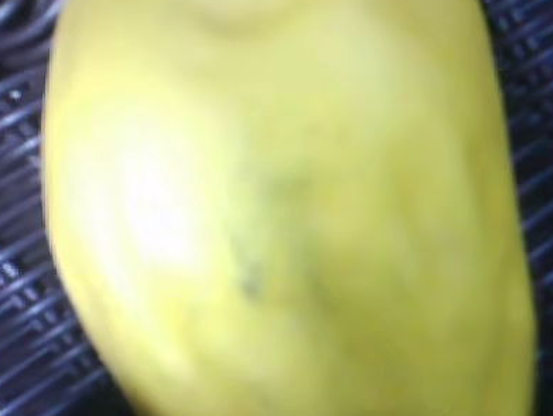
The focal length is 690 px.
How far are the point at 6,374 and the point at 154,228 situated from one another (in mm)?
77

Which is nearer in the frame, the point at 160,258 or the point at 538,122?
the point at 160,258

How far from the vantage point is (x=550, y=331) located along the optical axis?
5.33 inches

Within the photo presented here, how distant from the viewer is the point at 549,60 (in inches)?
4.89

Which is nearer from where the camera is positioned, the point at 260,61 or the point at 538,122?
the point at 260,61

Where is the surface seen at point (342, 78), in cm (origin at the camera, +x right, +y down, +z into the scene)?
(0.8, -1.5, 8.1)

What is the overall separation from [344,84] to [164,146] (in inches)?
0.87

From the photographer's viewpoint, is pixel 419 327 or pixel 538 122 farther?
pixel 538 122

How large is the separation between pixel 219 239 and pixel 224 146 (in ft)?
0.036

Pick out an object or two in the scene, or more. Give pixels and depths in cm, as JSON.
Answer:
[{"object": "mango", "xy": [290, 239], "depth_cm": 8.1}]

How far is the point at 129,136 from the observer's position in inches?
3.31

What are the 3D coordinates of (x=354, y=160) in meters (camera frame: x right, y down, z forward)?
(0.009, -0.006, 0.081)

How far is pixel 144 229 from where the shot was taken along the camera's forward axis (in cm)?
8.4

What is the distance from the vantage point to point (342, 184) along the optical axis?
0.081 metres

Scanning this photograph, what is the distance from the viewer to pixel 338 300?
3.24 inches

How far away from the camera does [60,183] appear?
91 mm

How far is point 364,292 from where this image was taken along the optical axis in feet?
0.271

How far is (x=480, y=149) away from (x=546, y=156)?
49mm
